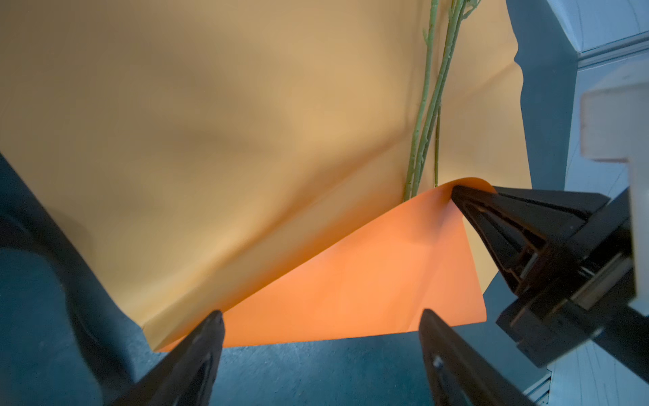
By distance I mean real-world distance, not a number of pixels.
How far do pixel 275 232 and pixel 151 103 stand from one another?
0.350 ft

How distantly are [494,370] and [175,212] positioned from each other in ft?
0.532

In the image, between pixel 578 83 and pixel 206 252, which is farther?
pixel 578 83

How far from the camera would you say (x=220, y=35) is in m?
0.144

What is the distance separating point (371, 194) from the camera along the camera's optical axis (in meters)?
0.219

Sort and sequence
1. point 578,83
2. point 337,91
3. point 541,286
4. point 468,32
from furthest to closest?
1. point 578,83
2. point 468,32
3. point 337,91
4. point 541,286

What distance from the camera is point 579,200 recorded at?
14.1 centimetres

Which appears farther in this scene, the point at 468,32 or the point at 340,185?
the point at 468,32

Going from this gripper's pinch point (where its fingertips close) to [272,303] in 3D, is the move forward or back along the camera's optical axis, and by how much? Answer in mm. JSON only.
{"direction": "forward", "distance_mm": 81}

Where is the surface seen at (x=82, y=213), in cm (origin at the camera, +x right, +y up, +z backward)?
(-12.5, -0.9, -11.8)

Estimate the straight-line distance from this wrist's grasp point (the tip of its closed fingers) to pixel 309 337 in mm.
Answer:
119

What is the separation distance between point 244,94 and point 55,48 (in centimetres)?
8.8

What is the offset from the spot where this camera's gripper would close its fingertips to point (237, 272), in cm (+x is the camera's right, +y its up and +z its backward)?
(-5.9, 0.0, -6.7)

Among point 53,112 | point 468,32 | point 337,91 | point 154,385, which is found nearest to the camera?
point 154,385

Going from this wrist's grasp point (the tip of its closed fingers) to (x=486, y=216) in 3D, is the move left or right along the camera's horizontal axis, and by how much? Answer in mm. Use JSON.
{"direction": "right", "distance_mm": 122}

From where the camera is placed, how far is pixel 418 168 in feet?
0.821

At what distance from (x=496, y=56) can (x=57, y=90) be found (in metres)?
0.455

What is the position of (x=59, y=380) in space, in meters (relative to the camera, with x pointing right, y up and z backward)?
(-0.138, -0.090, -0.119)

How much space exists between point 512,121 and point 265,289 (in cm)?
43.6

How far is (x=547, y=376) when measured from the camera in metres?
0.535

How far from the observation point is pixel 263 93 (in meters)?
0.160

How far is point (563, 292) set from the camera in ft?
0.420

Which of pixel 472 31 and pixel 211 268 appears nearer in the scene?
pixel 211 268

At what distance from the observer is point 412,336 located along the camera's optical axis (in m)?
0.269

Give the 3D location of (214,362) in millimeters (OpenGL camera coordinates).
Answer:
(-41, -60, -87)

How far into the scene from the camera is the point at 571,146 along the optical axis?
0.541m

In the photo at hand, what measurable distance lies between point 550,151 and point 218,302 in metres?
0.643
